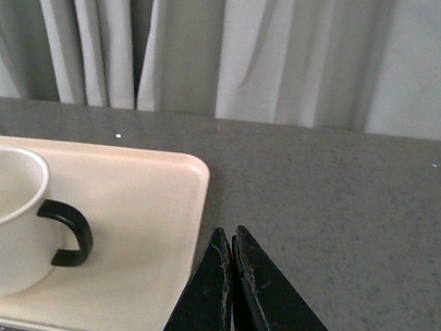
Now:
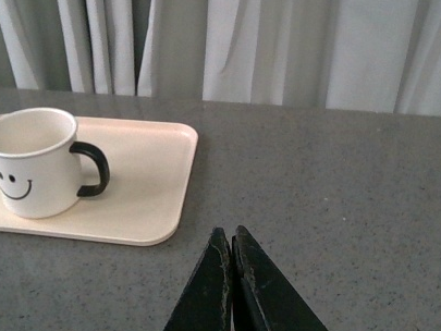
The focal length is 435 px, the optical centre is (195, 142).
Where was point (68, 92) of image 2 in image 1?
[54, 102]
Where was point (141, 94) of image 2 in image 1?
[141, 107]
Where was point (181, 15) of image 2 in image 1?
[191, 16]
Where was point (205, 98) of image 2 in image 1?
[218, 115]
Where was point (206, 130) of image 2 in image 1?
[219, 161]
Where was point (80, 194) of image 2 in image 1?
[55, 263]
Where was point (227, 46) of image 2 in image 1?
[247, 57]
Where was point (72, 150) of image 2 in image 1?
[41, 214]
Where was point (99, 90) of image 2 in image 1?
[91, 102]
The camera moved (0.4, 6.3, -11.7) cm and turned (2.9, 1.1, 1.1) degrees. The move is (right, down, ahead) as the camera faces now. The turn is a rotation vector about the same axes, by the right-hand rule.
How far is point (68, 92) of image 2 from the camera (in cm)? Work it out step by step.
Match in image 1: (54, 102)
Lens distortion: small
Corrected for the turn = (54, 102) rotated by (-2.9, -1.1, -1.1) degrees = (45, 127)
Shift in y = 127 − 92 = 35 px
Pixels from centre = 127 − 142 = -15 px
Depth = (focal length × move down − pixels from centre × move ahead) ÷ shift = (435 × 6.3 − (-15) × (-11.7)) ÷ 35 = (2740.5 − 175.5) ÷ 35 = 2565 ÷ 35 = 73.3 cm
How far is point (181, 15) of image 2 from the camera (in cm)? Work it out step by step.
Match in image 1: (191, 16)
Lens distortion: small
Corrected for the turn = (191, 16) rotated by (-2.9, -1.1, -1.1) degrees = (181, 40)
Shift in y = 40 − 15 = 25 px
Pixels from centre = 40 − 142 = -102 px
Depth = (focal length × move down − pixels from centre × move ahead) ÷ shift = (435 × 6.3 − (-102) × (-11.7)) ÷ 25 = (2740.5 − 1193.4) ÷ 25 = 1547.1 ÷ 25 = 61.9 cm
